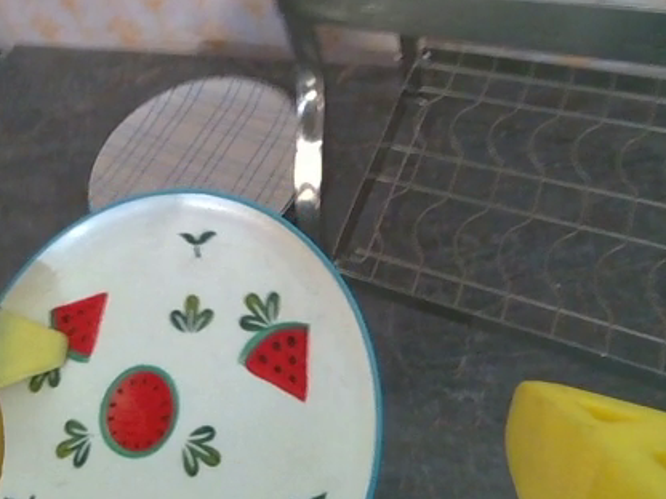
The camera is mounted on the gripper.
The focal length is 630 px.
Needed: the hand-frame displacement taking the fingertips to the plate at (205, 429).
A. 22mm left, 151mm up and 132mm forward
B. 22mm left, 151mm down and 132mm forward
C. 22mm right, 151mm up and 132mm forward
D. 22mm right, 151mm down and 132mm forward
B

